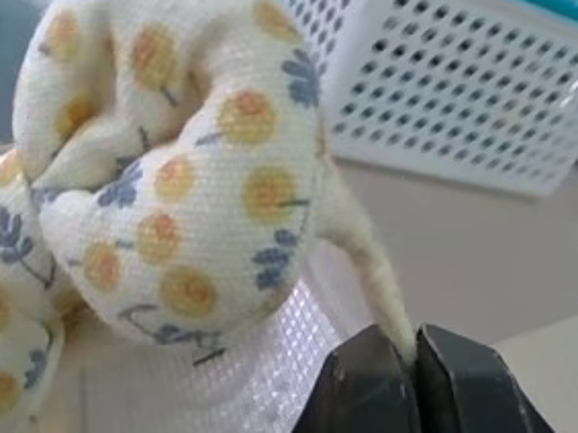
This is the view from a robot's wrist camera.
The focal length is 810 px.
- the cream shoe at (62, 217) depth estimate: cream shoe not found
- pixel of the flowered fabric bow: (115, 170)
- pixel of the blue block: no blue block visible
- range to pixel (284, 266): 74 mm
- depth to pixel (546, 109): 559 mm
